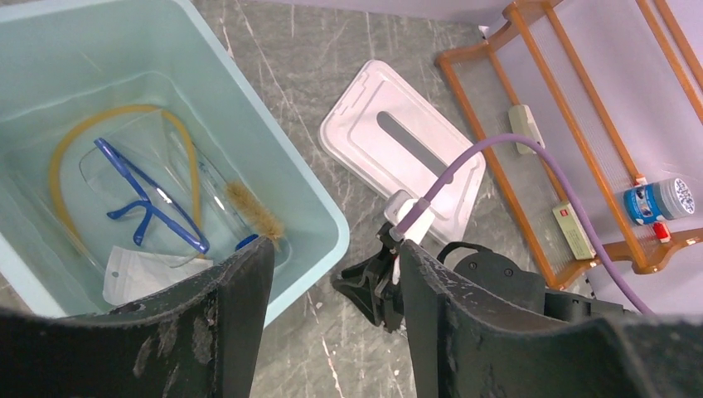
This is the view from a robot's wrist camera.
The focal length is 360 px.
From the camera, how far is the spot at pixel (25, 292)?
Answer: 0.209 m
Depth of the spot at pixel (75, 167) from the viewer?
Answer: 0.361 m
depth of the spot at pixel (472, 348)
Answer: 0.061 m
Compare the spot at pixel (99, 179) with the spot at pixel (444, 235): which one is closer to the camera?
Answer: the spot at pixel (99, 179)
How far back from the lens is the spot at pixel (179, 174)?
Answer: 0.406 m
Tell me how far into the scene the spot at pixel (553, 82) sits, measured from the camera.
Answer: 0.582 m
